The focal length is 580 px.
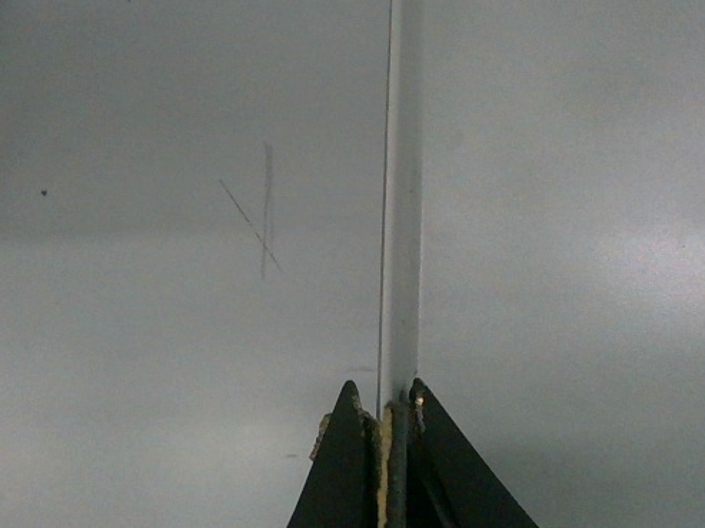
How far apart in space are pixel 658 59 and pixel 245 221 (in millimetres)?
950

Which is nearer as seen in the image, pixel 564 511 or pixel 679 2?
pixel 564 511

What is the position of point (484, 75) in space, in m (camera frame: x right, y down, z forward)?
(0.028, -0.041, 0.127)

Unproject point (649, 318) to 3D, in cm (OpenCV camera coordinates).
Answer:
(5.7, 1.1, 11.4)

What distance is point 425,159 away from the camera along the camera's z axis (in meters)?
0.123

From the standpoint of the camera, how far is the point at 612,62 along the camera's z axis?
0.129 meters

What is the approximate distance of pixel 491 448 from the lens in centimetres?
10.8

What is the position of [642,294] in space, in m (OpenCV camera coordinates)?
(0.056, 0.006, 0.115)

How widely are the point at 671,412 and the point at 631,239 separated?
3.4 centimetres

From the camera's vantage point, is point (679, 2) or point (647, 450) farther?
point (679, 2)

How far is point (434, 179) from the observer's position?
12.2cm

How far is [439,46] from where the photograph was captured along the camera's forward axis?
12.9 cm

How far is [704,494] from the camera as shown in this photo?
10.5 cm

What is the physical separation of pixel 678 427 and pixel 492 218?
52 millimetres

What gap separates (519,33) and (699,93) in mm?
40

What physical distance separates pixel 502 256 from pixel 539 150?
25mm

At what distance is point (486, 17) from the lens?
13.0 cm

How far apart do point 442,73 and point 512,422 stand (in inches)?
2.93

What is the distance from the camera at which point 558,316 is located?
11.3cm

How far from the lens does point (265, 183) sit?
1.075 metres
